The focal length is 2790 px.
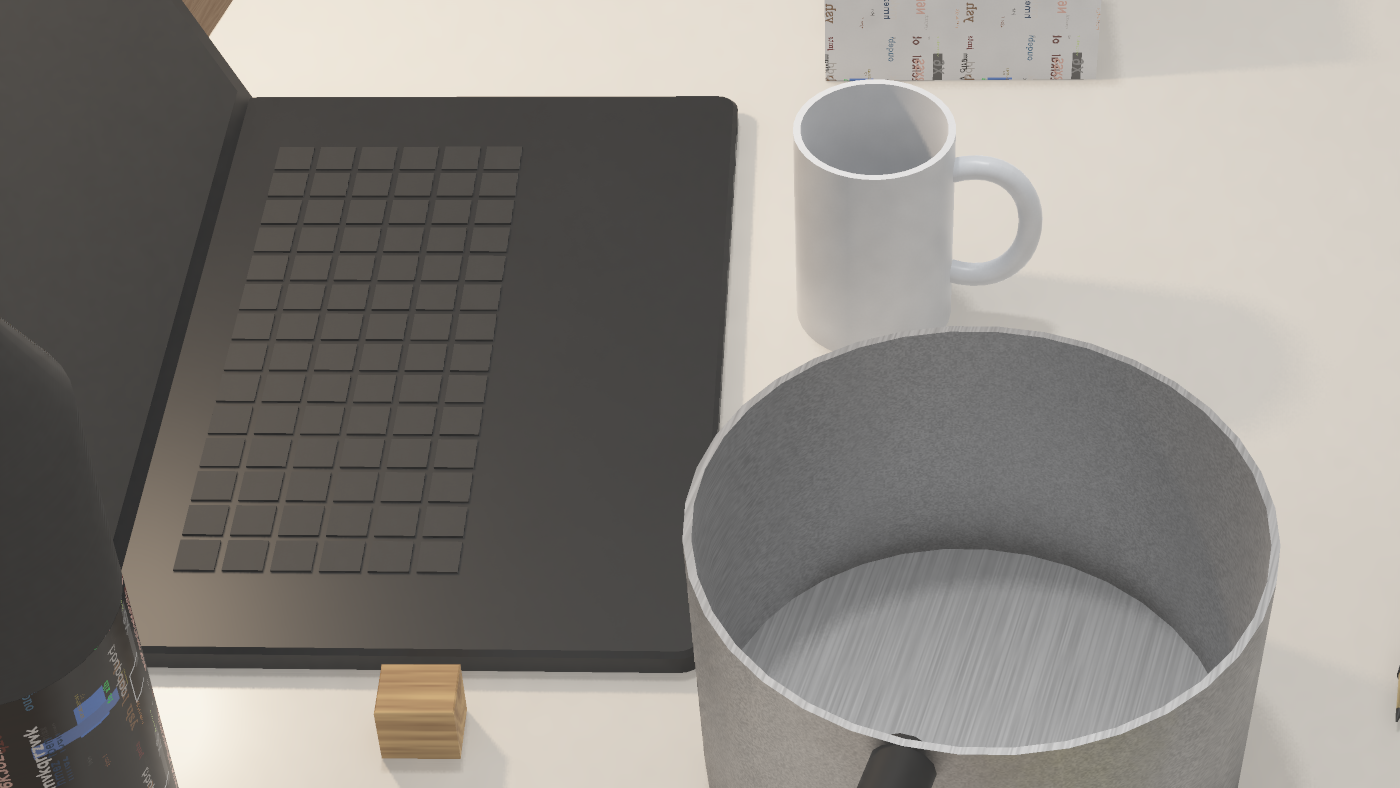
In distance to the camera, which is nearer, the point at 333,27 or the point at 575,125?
the point at 575,125

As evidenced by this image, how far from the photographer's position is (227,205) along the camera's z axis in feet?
4.084

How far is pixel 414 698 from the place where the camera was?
3.320ft

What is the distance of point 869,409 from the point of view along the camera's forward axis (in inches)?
40.52

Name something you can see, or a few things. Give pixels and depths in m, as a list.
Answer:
- mug (888, 222): 1.121 m
- laptop (370, 348): 1.170 m

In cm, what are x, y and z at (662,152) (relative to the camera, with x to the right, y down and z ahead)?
(-1.7, -10.9, 126.0)

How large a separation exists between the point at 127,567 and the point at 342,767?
0.427 feet

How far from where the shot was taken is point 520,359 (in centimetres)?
116.3

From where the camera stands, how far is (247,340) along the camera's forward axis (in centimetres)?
117.8

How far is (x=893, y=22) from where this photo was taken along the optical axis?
1288 millimetres

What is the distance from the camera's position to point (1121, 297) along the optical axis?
1194mm

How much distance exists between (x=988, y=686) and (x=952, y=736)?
28 mm

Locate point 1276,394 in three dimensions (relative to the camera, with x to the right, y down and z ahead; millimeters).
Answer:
(237, 0, 1147)

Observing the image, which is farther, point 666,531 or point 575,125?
point 575,125

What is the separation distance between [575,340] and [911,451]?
0.184 metres

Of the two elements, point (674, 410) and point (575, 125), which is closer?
point (674, 410)

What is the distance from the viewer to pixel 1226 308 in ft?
3.893

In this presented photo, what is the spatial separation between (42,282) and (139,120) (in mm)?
132
